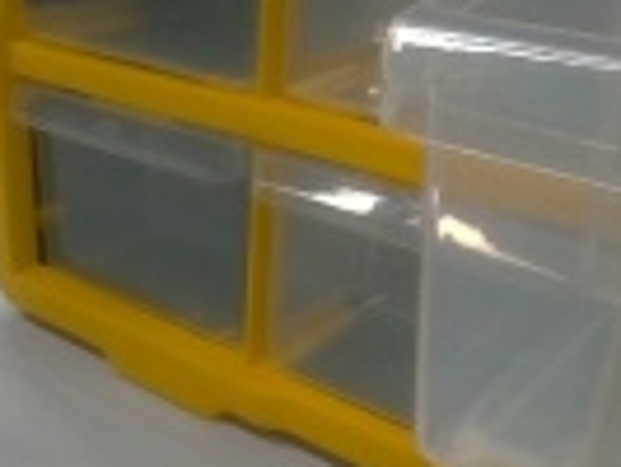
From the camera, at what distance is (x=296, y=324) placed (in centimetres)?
34.7

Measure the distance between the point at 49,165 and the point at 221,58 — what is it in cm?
10.6

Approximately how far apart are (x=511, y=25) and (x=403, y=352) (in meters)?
0.203

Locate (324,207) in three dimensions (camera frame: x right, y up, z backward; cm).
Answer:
(0.3, 0.7, -31.2)

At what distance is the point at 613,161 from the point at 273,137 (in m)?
0.200

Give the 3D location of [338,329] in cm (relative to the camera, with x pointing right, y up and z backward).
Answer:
(0.8, -3.2, -33.8)

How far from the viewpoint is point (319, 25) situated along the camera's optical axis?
0.313 metres

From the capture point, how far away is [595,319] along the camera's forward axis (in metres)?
0.144

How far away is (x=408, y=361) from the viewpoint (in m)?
0.323

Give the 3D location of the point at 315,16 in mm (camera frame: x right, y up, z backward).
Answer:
(0, 63, -313)

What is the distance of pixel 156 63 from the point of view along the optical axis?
1.162ft

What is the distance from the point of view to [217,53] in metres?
0.338

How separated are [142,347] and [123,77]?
0.326 ft

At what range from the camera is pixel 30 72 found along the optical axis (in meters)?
0.379

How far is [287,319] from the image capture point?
0.350 m

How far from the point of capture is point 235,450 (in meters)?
0.352
